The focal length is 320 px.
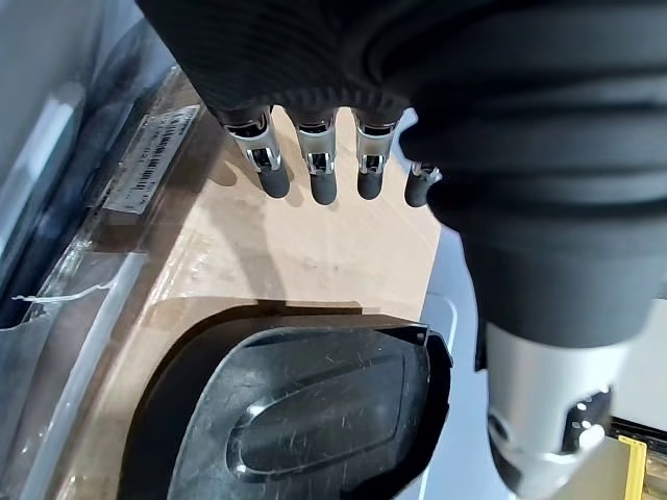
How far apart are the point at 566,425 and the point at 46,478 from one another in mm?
166

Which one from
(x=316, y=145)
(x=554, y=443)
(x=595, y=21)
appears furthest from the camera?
(x=316, y=145)

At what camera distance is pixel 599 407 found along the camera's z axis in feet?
0.21

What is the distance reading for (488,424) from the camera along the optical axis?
0.08m

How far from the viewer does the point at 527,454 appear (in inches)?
2.81

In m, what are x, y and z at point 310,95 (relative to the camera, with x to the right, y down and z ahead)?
(-0.007, -0.042, 0.079)

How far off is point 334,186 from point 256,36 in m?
0.14

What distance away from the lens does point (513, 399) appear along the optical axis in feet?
0.23

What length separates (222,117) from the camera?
10.6 centimetres

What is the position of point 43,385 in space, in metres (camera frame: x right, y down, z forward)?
(-0.122, 0.048, 0.133)

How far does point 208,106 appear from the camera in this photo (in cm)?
9.4

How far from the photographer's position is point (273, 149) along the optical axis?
0.15 meters

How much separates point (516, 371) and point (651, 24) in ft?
0.18

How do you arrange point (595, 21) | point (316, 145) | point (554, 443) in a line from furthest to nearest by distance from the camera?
point (316, 145)
point (554, 443)
point (595, 21)

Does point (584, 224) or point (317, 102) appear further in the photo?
point (317, 102)

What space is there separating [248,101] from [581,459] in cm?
11.5

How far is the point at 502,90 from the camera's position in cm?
4.7

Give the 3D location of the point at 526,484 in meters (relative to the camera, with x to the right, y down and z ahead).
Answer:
(0.045, 0.052, 0.078)

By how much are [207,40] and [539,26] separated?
57mm

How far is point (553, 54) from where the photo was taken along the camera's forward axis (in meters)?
0.04

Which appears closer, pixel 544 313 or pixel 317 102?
pixel 544 313

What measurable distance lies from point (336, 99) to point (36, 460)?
16.0cm

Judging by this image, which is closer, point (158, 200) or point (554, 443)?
point (554, 443)
